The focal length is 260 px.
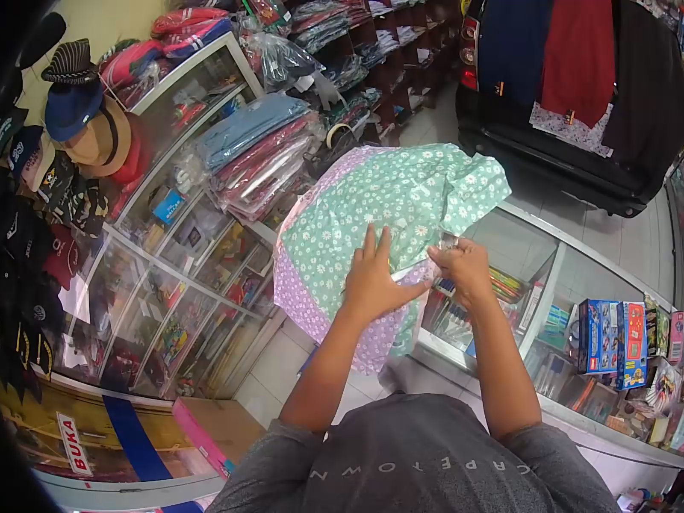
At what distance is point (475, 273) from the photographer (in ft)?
1.216

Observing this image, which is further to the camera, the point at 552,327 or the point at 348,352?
the point at 552,327

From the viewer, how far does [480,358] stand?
0.349 m

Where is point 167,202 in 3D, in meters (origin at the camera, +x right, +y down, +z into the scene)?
(-0.688, -0.203, 0.846)

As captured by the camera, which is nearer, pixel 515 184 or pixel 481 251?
pixel 481 251

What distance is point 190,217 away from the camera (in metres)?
1.159

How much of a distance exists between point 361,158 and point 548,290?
0.530 m

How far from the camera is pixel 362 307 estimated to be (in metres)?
0.401

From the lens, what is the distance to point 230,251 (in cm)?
133.1

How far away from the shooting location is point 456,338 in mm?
598

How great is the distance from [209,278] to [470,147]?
1.726 m

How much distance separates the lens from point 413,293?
1.381 ft

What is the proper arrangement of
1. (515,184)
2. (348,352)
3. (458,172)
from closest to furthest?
(348,352) < (458,172) < (515,184)

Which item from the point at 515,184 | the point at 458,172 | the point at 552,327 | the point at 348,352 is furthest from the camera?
the point at 515,184

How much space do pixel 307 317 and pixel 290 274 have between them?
0.345 ft

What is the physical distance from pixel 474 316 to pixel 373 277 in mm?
175

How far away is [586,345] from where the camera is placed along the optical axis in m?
0.302

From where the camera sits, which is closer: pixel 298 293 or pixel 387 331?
pixel 387 331

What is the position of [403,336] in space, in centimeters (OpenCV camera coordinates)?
(10.9, 14.6, 45.3)

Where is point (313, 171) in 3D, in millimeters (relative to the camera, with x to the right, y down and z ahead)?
(-77, -222, 659)

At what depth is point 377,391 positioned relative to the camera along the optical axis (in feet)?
4.303

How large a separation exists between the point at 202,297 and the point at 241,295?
254mm

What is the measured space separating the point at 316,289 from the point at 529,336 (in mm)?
442
